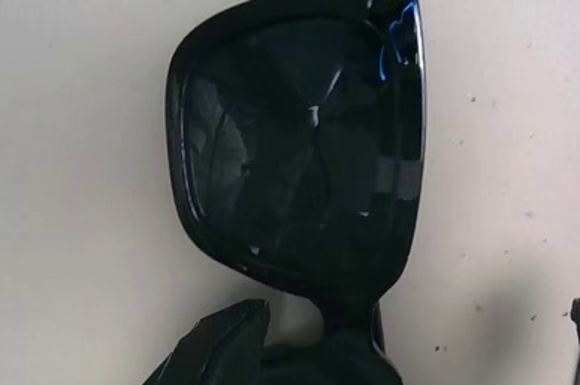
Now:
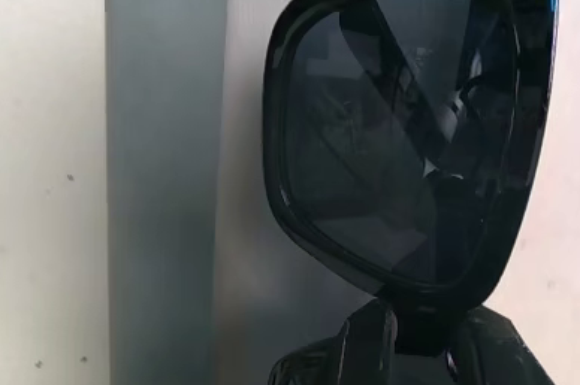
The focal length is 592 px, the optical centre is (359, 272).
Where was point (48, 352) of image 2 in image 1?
[542, 302]
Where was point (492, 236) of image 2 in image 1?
on the gripper
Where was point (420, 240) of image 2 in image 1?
moved
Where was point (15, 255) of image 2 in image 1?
[537, 207]
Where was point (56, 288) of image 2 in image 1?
[561, 239]
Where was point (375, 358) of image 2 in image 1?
on the gripper
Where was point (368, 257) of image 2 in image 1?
moved
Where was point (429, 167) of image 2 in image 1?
moved
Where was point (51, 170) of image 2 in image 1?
out of view
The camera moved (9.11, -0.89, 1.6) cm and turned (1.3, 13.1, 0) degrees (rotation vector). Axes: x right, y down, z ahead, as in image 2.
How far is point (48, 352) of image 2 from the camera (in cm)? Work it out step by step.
In image 1: (542, 302)
Lens distortion: small
Without the rotation = (542, 302) rotated by (-1.3, -13.1, 0) degrees = (401, 314)
Shift in x = 401 - 48 = 353 px
Pixels from centre = 401 - 359 = 42 px
Depth = (focal length * move right - pixels from centre * move ahead) / shift = (592 * 9.11 - 42 * 1.6) / 353 = (5393.12 - 67.2) / 353 = 5325.92 / 353 = 15.1 cm
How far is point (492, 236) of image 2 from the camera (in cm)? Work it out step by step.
In image 1: it moves with the camera, so can't triangulate
Depth ~ 10.6 cm
